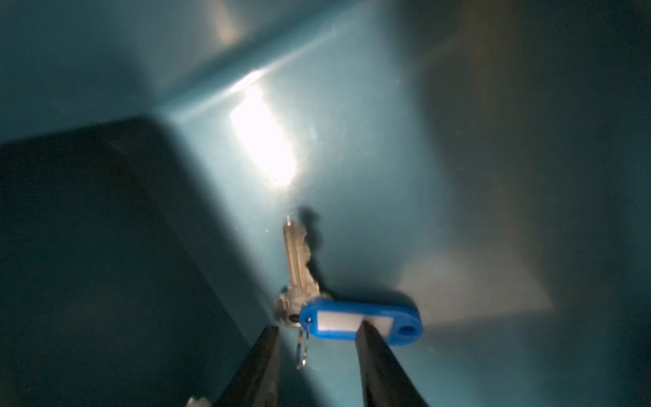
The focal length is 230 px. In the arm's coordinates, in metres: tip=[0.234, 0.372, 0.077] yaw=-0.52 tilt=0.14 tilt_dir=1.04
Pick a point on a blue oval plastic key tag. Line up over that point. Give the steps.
Blue oval plastic key tag: at (331, 320)
Spot straight below the gripper: (320, 331)
Gap right in the picture ≈ 0.005 m
Gap up in the picture ≈ 0.006 m
Picture right, in the arm's axes = (cos(yaw), sin(yaw)) = (cos(-0.52), sin(-0.52)) = (0.868, -0.497)
Picture up, in the arm's axes = (-sin(yaw), cos(yaw)) = (0.497, 0.868)
Move = gap right × picture right + gap up × picture up = 0.005 × (0.868, -0.497) + 0.006 × (0.497, 0.868) = (0.007, 0.003) m
New position = tip + move = (0.234, 0.372) + (0.007, 0.003) = (0.241, 0.375) m
Distance to move = √(0.007² + 0.003²) = 0.008 m
Lined up before moving (within 0.02 m)? 0.008 < 0.02, so yes
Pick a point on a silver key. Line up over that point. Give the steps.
Silver key: at (301, 291)
Spot straight below the gripper: (320, 331)
Gap right in the picture ≈ -0.008 m
Gap up in the picture ≈ 0.017 m
Picture right, in the arm's axes = (cos(yaw), sin(yaw)) = (cos(-0.52), sin(-0.52)) = (0.868, -0.497)
Picture up, in the arm's axes = (-sin(yaw), cos(yaw)) = (0.497, 0.868)
Move = gap right × picture right + gap up × picture up = -0.008 × (0.868, -0.497) + 0.017 × (0.497, 0.868) = (0.002, 0.019) m
New position = tip + move = (0.234, 0.372) + (0.002, 0.019) = (0.236, 0.391) m
Distance to move = √(0.002² + 0.019²) = 0.019 m
Lined up before moving (within 0.02 m)? 0.019 < 0.02, so yes
